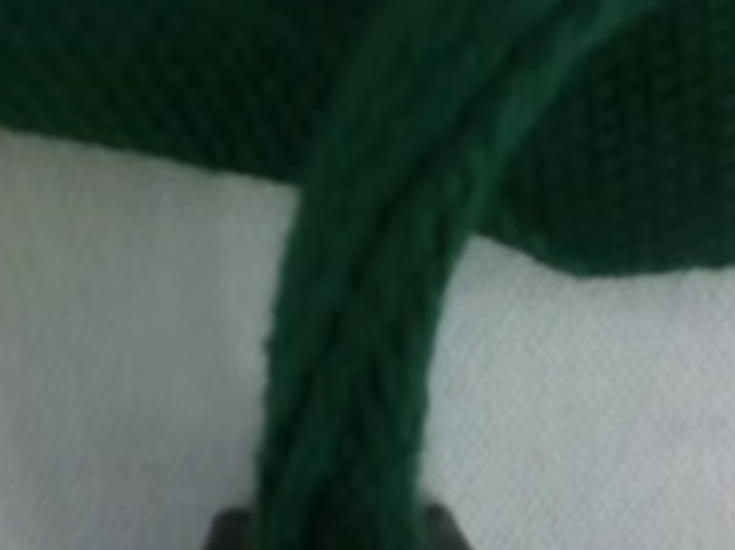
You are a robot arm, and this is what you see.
Point x=723, y=9 is at a depth of 11 centimeters.
From the lens, point x=510, y=328 is about 12 centimeters away.
From the lens, point x=692, y=33 is about 11 centimeters away.
Measured from the camera, point x=619, y=475 is 13 centimeters away.
The distance from the camera to point x=723, y=66 comes out to 11 centimeters.
As the crow flies, point x=619, y=475 to point x=115, y=230 is 5 centimeters.
The z-distance from the camera to point x=115, y=230 is 12 centimeters.
